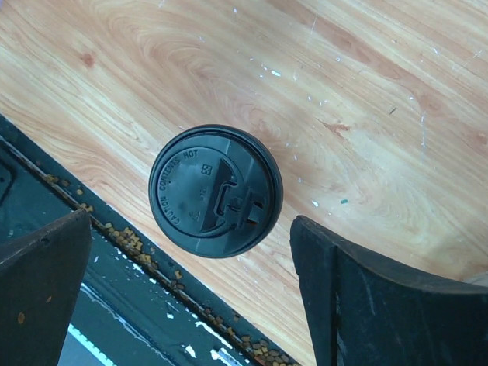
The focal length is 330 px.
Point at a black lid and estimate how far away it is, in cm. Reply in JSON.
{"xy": [216, 191], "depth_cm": 21.0}
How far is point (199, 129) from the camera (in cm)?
21.6
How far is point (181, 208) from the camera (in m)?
0.219
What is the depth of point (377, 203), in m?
0.295
